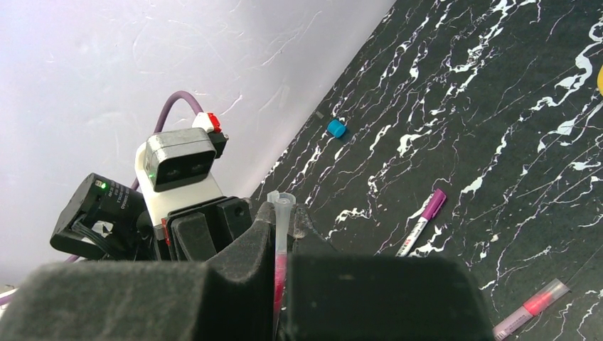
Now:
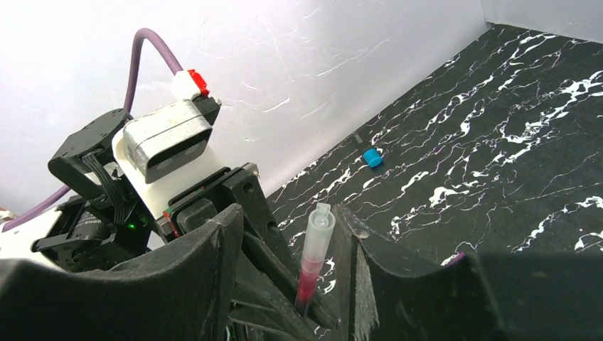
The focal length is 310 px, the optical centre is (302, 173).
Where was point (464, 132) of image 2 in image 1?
[414, 77]
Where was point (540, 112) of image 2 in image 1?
[478, 36]
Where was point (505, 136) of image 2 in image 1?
[452, 69]
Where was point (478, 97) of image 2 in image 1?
[419, 41]
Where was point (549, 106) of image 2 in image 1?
[484, 27]
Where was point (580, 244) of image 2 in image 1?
[542, 145]
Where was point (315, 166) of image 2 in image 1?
[287, 154]
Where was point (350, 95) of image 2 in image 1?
[301, 76]
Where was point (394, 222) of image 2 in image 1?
[370, 181]
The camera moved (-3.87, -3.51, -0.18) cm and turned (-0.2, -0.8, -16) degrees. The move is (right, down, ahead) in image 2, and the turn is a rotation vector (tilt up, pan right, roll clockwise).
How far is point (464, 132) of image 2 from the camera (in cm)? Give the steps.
Match in image 1: (414, 77)
Lens distortion: small
With the camera's turn undone = (414, 77) rotated by (0.2, 0.8, 16) degrees = (441, 111)
Shift in x = 441 − 464 = -23 px
Pixels from centre = 441 − 302 = 139 px
Depth = (focal length × move right − pixels from centre × move ahead) / shift = (310 × (-3.87) − 139 × (-0.18)) / (-23) = (-1199.7 − (-25.02)) / (-23) = -1174.68 / (-23) = 51.1 cm
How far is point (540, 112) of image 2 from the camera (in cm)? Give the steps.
Match in image 1: (478, 36)
Lens distortion: small
With the camera's turn undone = (478, 36) rotated by (0.2, 0.8, 16) degrees = (515, 89)
Shift in x = 515 − 540 = -25 px
Pixels from centre = 515 − 302 = 213 px
Depth = (focal length × move right − pixels from centre × move ahead) / shift = (310 × (-3.87) − 213 × (-0.18)) / (-25) = (-1199.7 − (-38.34)) / (-25) = -1161.36 / (-25) = 46.5 cm
